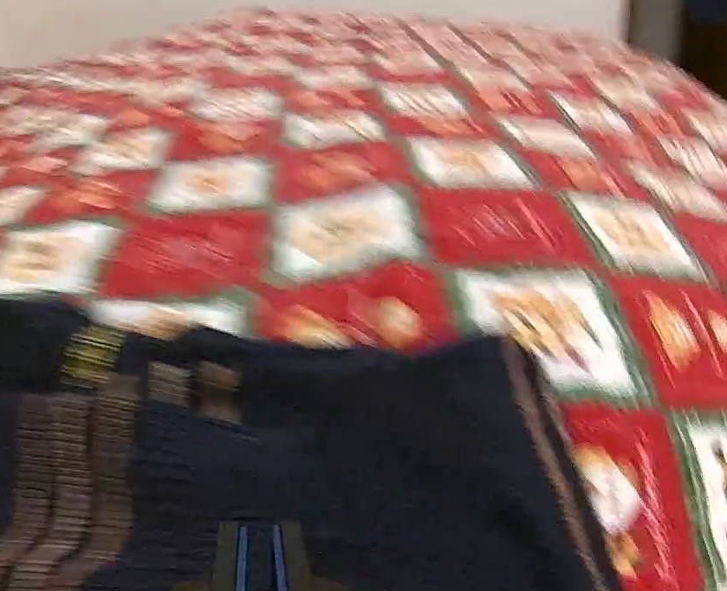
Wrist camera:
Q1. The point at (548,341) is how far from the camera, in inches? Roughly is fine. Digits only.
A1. 10

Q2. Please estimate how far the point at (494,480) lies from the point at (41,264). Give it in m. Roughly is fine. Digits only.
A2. 0.30

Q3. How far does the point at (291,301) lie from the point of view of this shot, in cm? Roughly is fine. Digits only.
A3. 28

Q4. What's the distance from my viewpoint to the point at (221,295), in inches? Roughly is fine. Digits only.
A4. 11

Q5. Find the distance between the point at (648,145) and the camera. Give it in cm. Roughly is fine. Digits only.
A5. 50

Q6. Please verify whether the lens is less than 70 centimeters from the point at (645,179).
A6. yes

